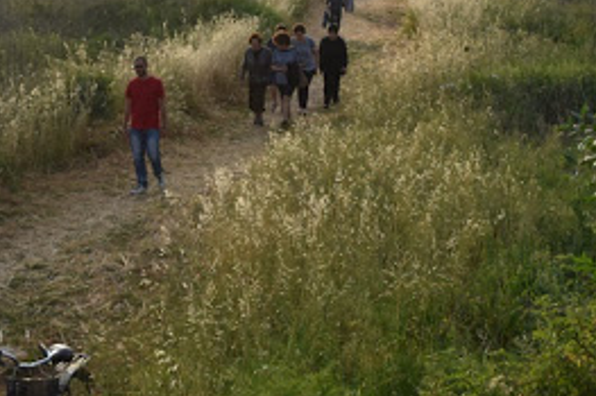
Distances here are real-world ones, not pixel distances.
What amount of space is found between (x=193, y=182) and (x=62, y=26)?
7.98 metres

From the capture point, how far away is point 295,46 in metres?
12.8

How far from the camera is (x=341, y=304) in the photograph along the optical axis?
6.14 meters

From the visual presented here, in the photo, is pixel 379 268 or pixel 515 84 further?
pixel 515 84

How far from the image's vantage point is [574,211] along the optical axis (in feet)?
25.4

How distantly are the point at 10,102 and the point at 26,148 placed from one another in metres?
0.79

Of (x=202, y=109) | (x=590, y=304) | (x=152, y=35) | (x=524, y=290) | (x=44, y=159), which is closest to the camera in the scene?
(x=590, y=304)

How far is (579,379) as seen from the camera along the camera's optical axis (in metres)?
4.67

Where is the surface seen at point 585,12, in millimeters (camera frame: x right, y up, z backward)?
(5527, 3595, -18209)

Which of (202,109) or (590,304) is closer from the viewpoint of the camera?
(590,304)

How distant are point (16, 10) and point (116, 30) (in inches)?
92.3

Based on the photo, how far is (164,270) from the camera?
307 inches

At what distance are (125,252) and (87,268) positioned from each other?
17.4 inches

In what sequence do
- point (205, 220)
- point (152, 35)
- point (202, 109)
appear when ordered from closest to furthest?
point (205, 220) < point (202, 109) < point (152, 35)

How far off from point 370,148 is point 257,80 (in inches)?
118

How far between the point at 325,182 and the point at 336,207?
883mm

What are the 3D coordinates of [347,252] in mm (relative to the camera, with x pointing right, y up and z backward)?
(351, -381, -6901)

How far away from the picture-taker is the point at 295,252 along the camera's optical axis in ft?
23.0

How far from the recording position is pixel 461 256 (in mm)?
6776

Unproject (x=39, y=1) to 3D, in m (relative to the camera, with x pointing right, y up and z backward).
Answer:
(-5.27, 4.00, -18.55)

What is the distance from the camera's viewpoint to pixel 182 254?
8.12 meters

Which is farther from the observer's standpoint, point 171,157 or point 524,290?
point 171,157

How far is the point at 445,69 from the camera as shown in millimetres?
13098
